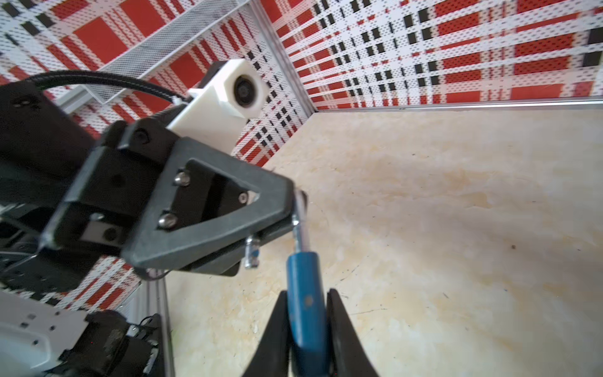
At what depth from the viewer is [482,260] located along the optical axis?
0.840ft

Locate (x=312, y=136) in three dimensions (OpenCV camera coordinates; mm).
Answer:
(25, -147, 696)

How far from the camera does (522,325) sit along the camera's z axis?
20.6 centimetres

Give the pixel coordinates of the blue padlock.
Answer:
[306,313]

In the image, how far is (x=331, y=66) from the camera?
0.664 metres

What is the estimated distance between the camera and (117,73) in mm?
501

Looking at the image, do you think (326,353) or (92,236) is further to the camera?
(92,236)

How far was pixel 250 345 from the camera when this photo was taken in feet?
1.108

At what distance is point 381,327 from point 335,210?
20.8 cm

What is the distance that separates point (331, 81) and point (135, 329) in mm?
783

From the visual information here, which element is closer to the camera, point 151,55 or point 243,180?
point 243,180

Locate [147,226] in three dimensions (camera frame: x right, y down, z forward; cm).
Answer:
(-7.6, 1.9, 10.2)

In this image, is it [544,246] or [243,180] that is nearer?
[243,180]

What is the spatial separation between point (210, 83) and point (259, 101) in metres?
0.036

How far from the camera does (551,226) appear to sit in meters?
0.244

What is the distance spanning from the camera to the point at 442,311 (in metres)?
0.244

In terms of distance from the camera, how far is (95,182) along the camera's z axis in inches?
3.79

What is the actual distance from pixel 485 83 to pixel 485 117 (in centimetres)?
9.4
